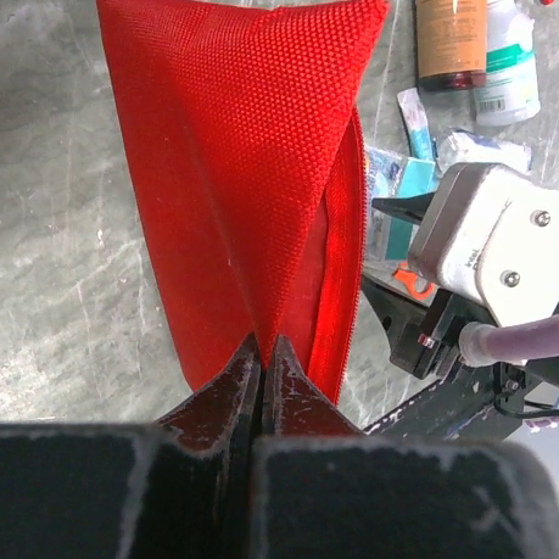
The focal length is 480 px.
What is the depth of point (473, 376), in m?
0.46
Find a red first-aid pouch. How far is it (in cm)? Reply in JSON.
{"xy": [235, 99], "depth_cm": 10.6}
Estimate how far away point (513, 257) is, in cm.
14.3
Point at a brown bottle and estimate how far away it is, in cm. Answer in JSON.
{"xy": [452, 17], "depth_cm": 29.6}
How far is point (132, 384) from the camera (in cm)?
26.3
